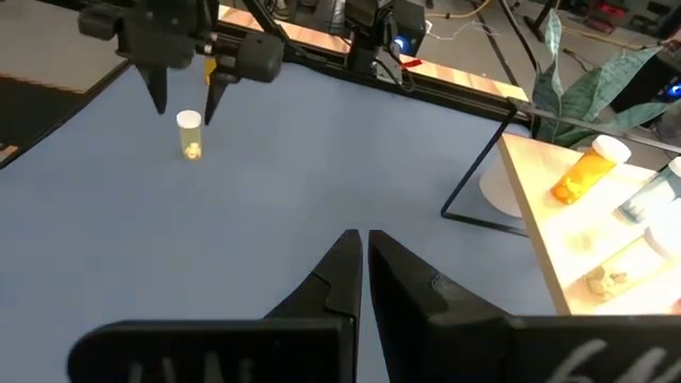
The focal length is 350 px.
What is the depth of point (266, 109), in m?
0.551
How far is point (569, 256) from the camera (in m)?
0.267
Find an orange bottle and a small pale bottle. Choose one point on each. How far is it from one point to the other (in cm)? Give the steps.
Orange bottle: pixel (609, 153), depth ≈ 27.3 cm
Small pale bottle: pixel (189, 120), depth ≈ 40.6 cm
Offset across the image ≈ 39.5 cm
Depth offset = 40.6 - 27.3 = 13.3 cm
Distance = √(offset across the image² + depth offset²) = √(39.5² + 13.3²) = 41.7 cm
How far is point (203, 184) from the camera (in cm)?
42.2
